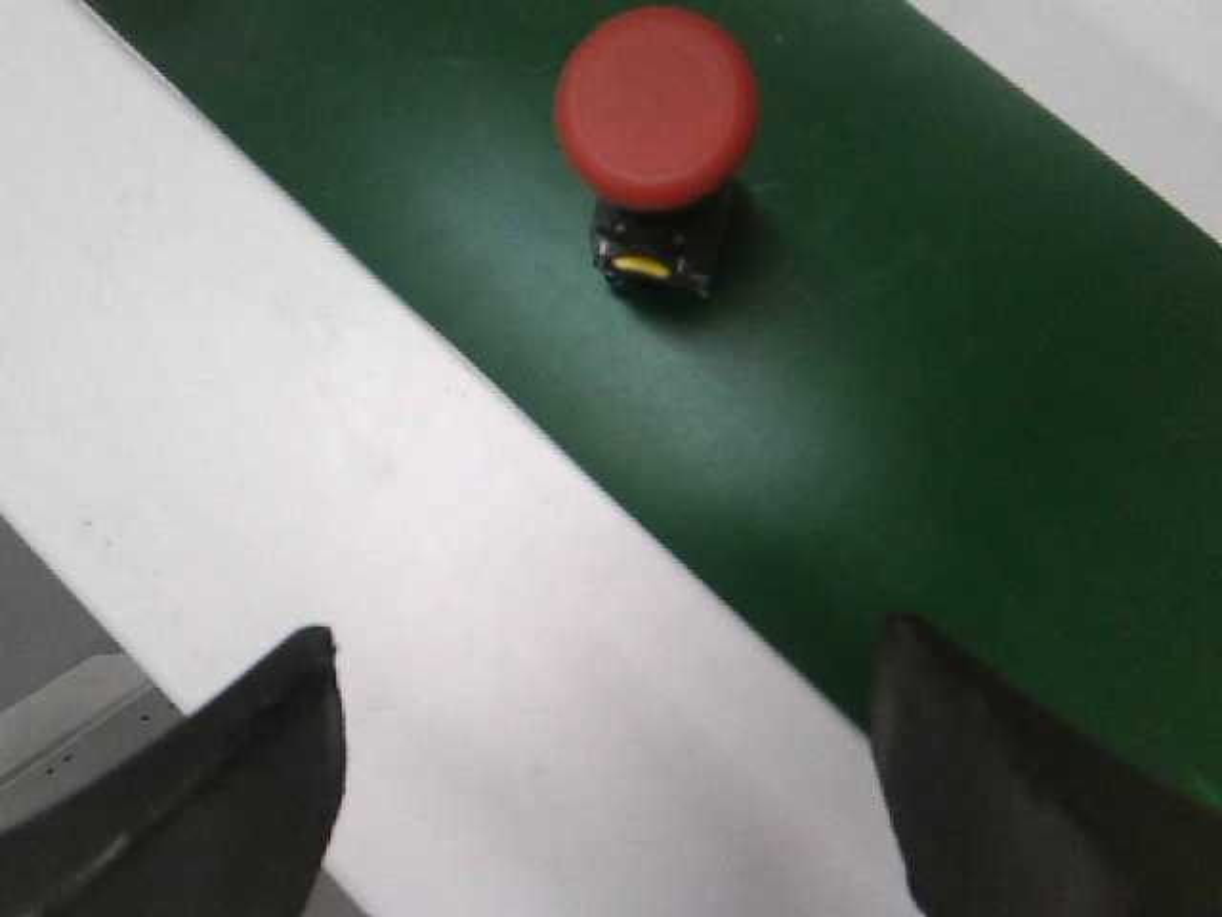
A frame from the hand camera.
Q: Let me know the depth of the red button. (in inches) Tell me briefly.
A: About 7.0 inches from the camera.
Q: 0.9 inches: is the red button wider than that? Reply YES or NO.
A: YES
